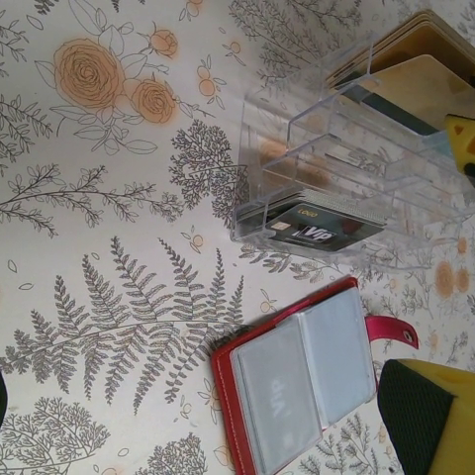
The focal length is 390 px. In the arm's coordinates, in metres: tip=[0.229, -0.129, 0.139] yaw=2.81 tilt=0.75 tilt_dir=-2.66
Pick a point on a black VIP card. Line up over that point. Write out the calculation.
Black VIP card: pixel (318, 231)
Going straight down, the gripper lands at: (58, 320)
Gap right in the picture ~ 0.161 m
Gap up in the picture ~ 0.049 m
Picture right, in the arm's axes = (cos(yaw), sin(yaw)) = (cos(2.81), sin(2.81)) = (-0.946, 0.326)
Picture up, in the arm's axes = (-sin(yaw), cos(yaw)) = (-0.326, -0.946)
Move = gap right * picture right + gap up * picture up = 0.161 * (-0.946, 0.326) + 0.049 * (-0.326, -0.946) = (-0.168, 0.006) m
Target = tip + move = (0.229, -0.129) + (-0.168, 0.006) = (0.061, -0.123) m
Length of the move = sqrt((-0.168)**2 + 0.006**2) = 0.168 m
Lined up before the move (within 0.02 m)? 0.168 >= 0.02, so no
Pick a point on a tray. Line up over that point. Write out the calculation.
Tray: pixel (347, 157)
Going straight down, the gripper lands at: (58, 320)
Gap right in the picture ~ 0.241 m
Gap up in the picture ~ 0.118 m
Picture right, in the arm's axes = (cos(yaw), sin(yaw)) = (cos(2.81), sin(2.81)) = (-0.946, 0.326)
Picture up, in the arm's axes = (-sin(yaw), cos(yaw)) = (-0.326, -0.946)
Move = gap right * picture right + gap up * picture up = 0.241 * (-0.946, 0.326) + 0.118 * (-0.326, -0.946) = (-0.266, -0.033) m
Target = tip + move = (0.229, -0.129) + (-0.266, -0.033) = (-0.037, -0.162) m
Length of the move = sqrt((-0.266)**2 + (-0.033)**2) = 0.268 m
Lined up before the move (within 0.02 m)? 0.268 >= 0.02, so no
